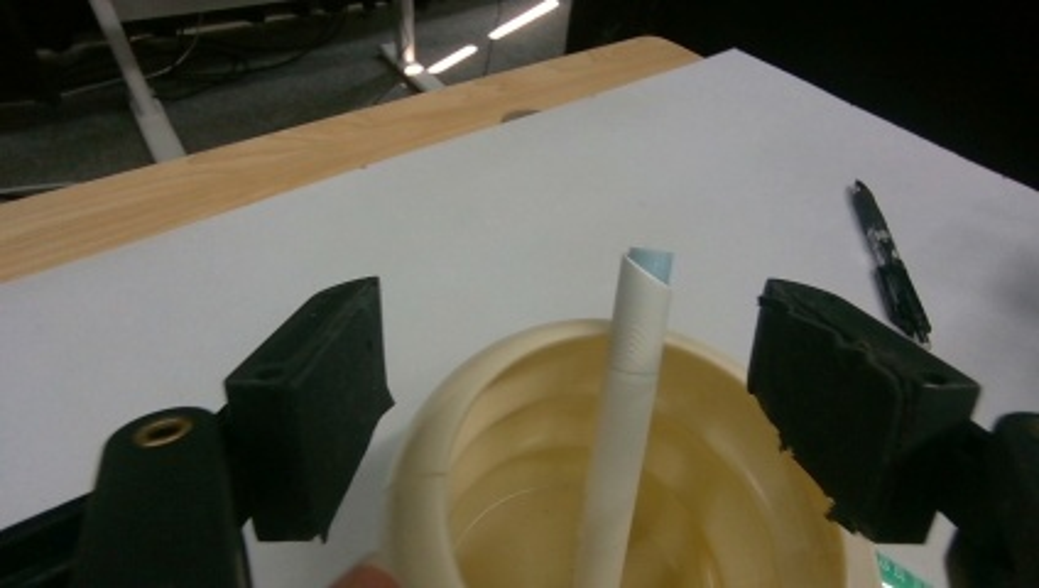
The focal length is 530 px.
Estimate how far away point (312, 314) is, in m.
0.08
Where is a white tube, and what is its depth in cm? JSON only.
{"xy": [630, 405], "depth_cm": 12.0}
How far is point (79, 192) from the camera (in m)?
0.32
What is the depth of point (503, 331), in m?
0.25
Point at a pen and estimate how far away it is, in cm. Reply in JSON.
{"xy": [893, 263], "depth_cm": 30.5}
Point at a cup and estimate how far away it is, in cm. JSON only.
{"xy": [491, 405], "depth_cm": 13.0}
